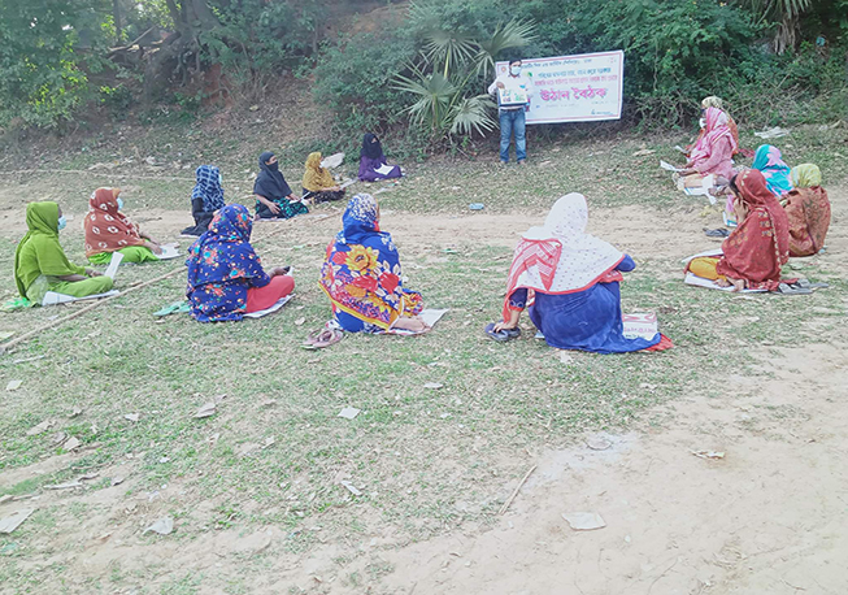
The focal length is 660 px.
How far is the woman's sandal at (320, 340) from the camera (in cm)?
529.7
